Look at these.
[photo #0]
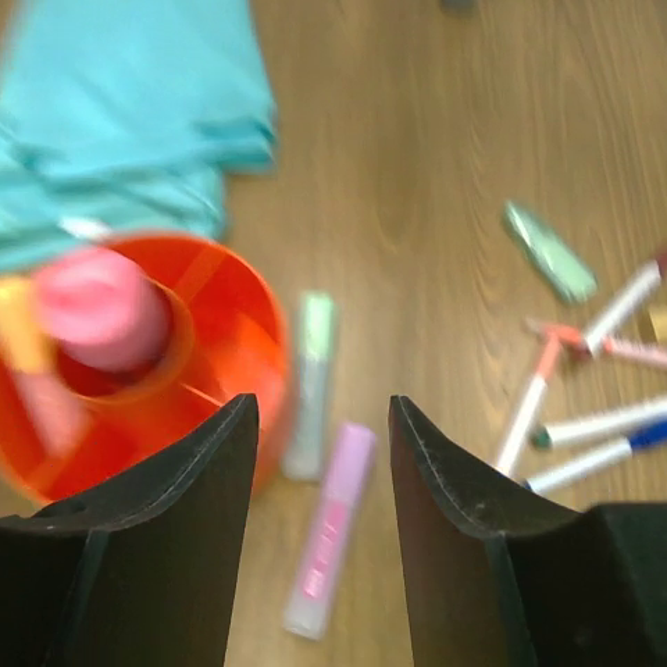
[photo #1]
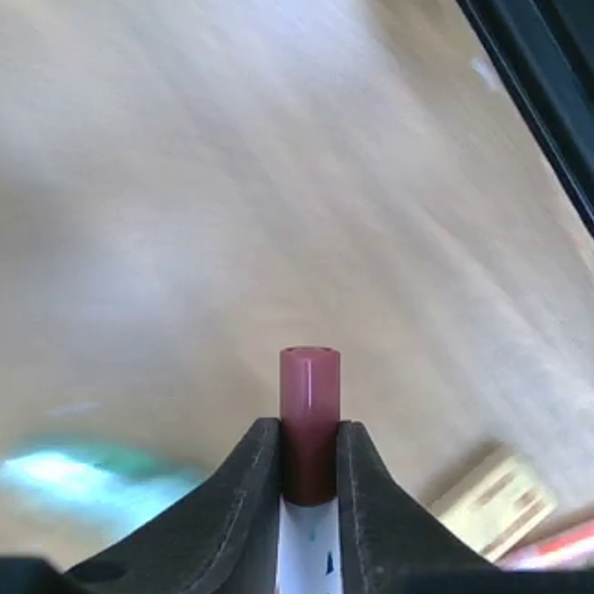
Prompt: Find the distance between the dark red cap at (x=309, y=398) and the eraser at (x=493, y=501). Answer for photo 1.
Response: about 92 millimeters

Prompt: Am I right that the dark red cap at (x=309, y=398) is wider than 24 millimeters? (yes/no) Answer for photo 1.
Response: no

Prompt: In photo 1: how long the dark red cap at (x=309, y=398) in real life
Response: about 31 millimeters

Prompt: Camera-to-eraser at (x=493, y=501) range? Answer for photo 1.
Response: about 206 millimeters

